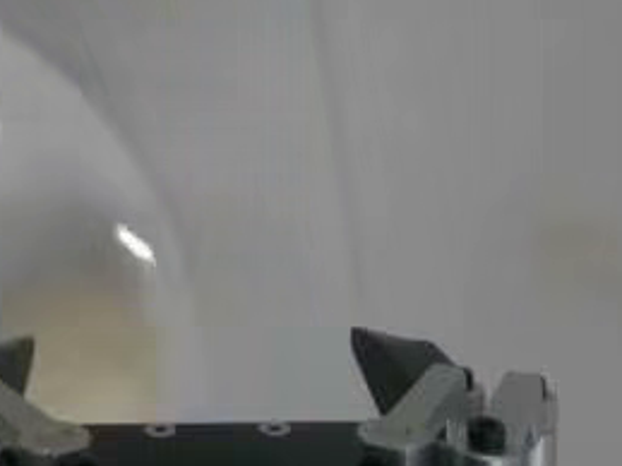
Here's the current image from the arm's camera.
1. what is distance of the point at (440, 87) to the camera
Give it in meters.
0.496 metres
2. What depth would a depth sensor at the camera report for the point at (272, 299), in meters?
0.462 metres
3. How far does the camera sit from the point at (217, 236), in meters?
0.433 metres
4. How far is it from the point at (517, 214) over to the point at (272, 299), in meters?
0.146 metres
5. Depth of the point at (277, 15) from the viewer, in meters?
0.500 metres
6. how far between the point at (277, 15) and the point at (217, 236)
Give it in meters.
0.158 metres
